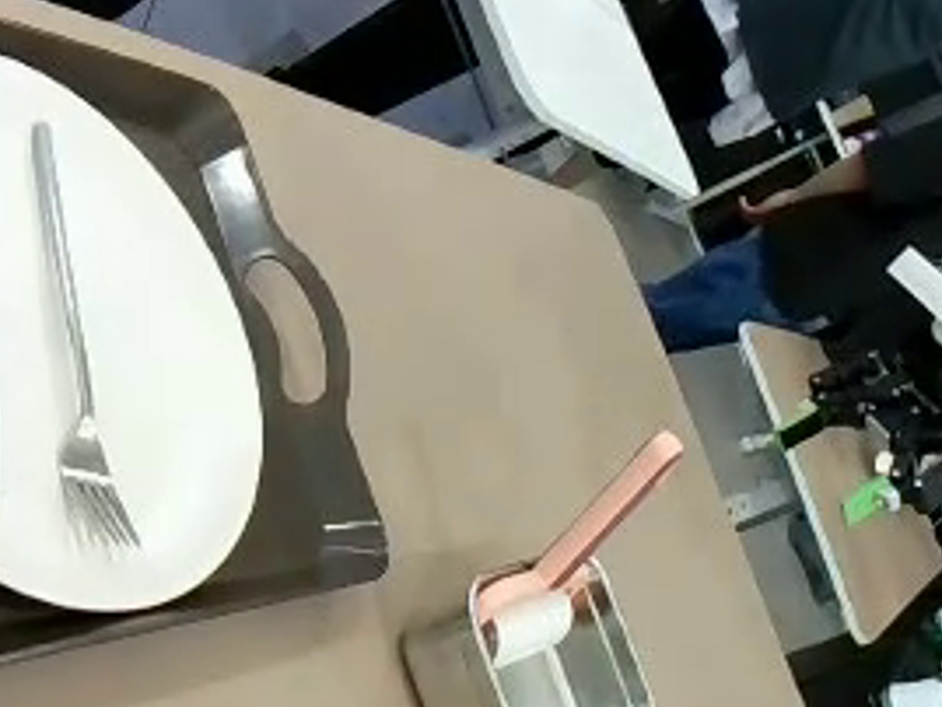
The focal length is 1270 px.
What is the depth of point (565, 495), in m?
0.93
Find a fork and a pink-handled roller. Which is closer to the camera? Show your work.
Fork: pixel (99, 523), depth ≈ 48.3 cm
Pink-handled roller: pixel (660, 453), depth ≈ 67.2 cm
Depths: 48.3 < 67.2
Answer: fork
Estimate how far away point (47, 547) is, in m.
0.45
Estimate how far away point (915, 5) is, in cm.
272.8
